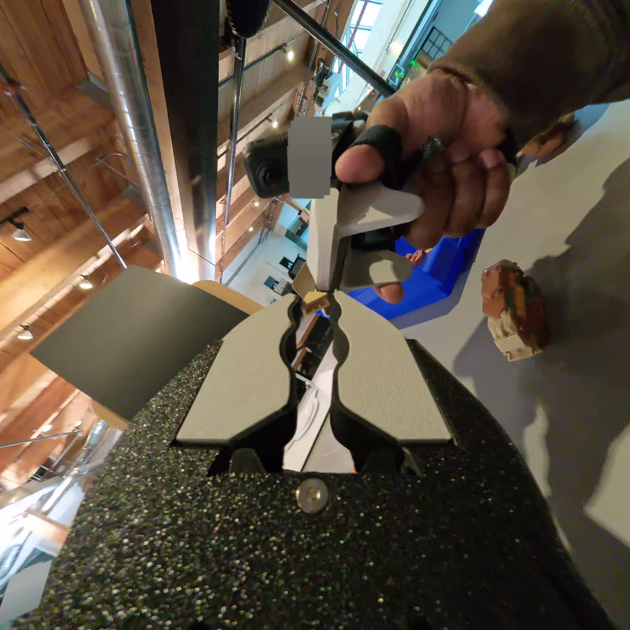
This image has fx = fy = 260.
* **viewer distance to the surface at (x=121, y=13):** 58.3 in
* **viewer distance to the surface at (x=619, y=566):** 4.2 in
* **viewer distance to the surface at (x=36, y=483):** 176.0 in
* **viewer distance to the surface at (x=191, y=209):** 139.7 in
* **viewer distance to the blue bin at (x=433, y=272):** 12.4 in
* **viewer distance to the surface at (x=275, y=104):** 195.7 in
